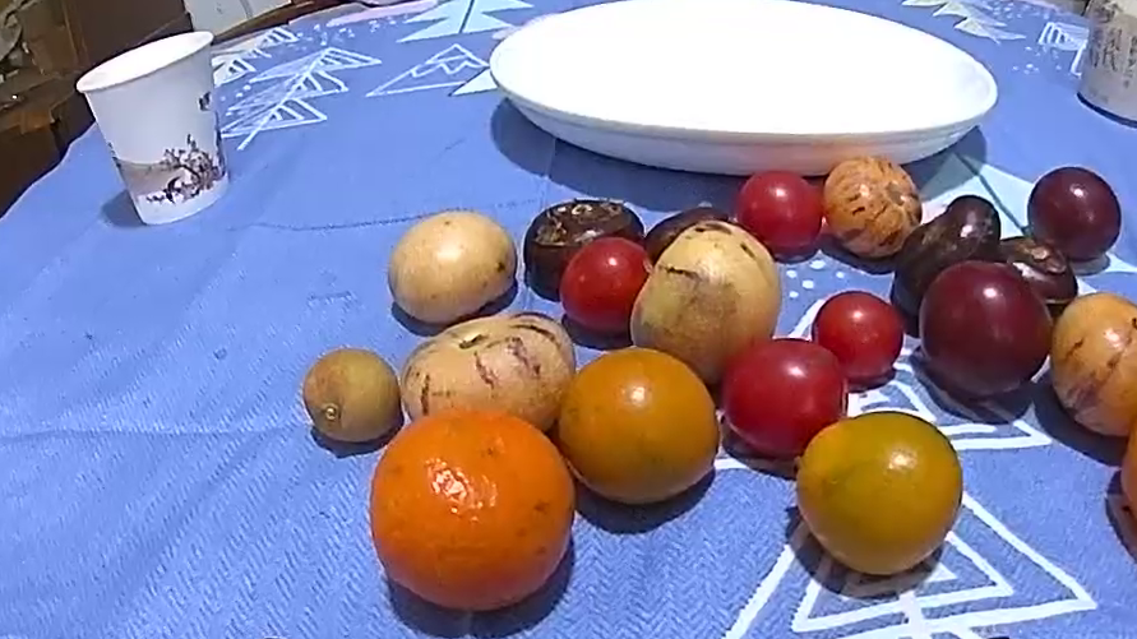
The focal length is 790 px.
closest between the drink can located at (1132, 23) and the large orange located at (472, 495): The large orange
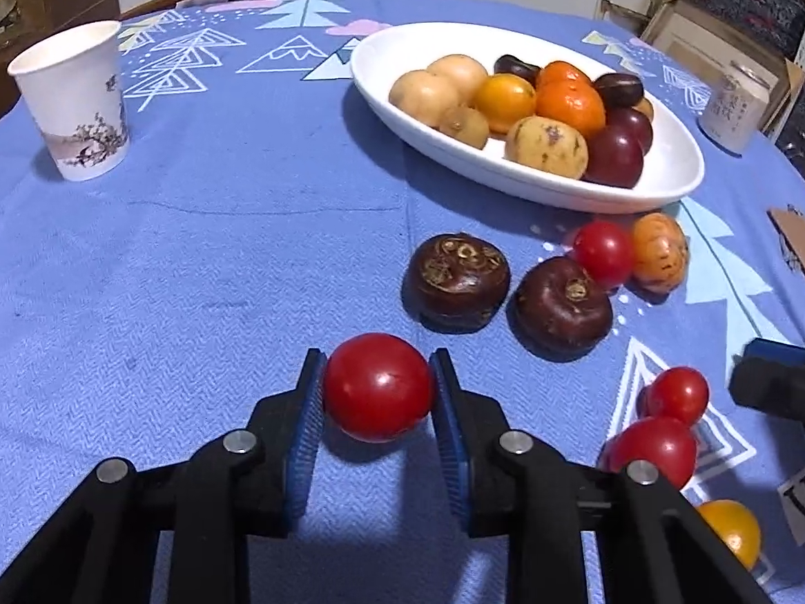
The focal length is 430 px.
closest between the blue cloth located at (54, 327) and the white plate located at (384, 56): The blue cloth
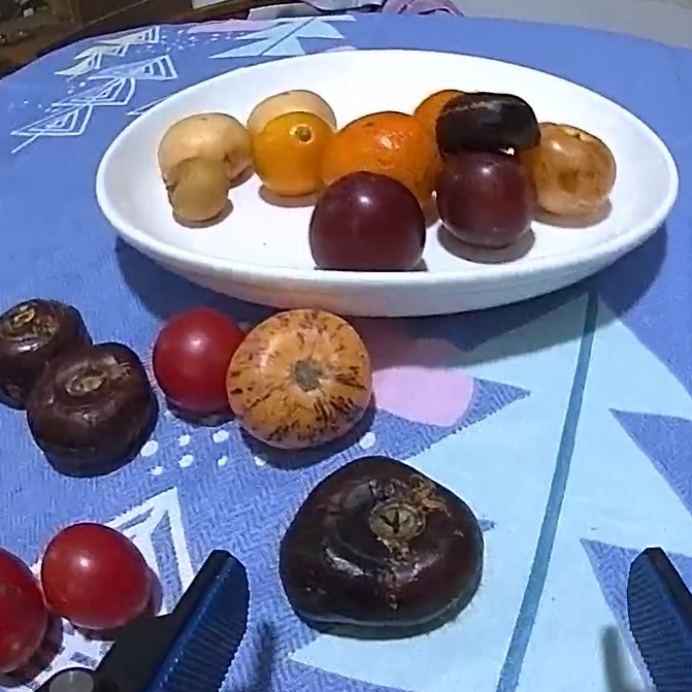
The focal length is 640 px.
closest between the white plate located at (284, 279) and the dark purple-brown fruit located at (382, 549): The dark purple-brown fruit
